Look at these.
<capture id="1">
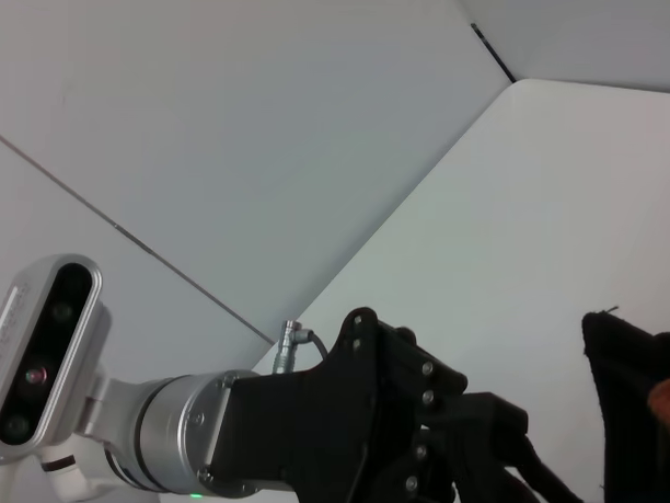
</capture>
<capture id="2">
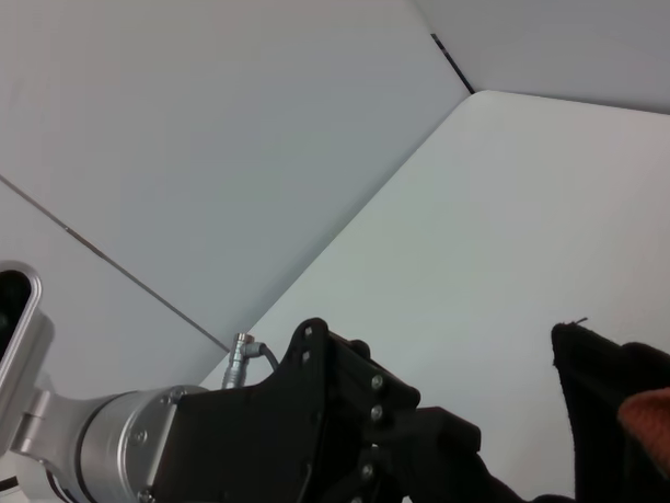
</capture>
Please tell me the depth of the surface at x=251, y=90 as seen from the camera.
~671 mm
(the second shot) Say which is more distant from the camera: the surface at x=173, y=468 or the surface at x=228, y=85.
the surface at x=228, y=85
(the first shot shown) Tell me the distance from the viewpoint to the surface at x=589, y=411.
~424 mm
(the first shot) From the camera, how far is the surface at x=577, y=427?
~423 mm
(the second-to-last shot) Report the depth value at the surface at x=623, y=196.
~527 mm
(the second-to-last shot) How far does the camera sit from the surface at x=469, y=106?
~771 mm
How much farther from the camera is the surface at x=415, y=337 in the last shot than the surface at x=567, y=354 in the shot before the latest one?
87 mm
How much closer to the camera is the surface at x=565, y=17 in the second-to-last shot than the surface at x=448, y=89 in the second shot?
169 mm
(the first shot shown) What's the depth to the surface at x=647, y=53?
~553 mm
